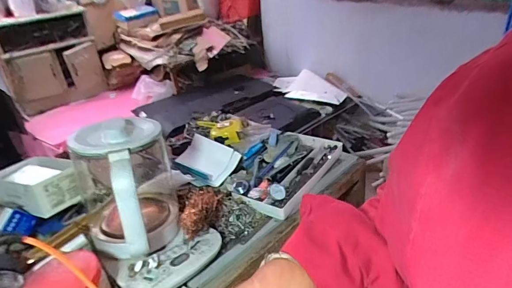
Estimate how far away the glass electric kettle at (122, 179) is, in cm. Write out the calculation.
Edge pixels: (110, 118), (147, 254)
Actual size ≈ 22.4 cm
Size in the image = √((147 - 110)² + (254 - 118)²) = 141 px
Focal length ≈ 350 px
Depth = focal length × actual size / size in the image = 350 × 22.4 / 141 = 55.6 cm
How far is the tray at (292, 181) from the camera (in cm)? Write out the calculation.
Edge pixels: (321, 138), (257, 211)
Actual size ≈ 21.0 cm
Size in the image = √((321 - 257)² + (211 - 138)²) = 97 px
Depth = focal length × actual size / size in the image = 350 × 21.0 / 97 = 75.8 cm
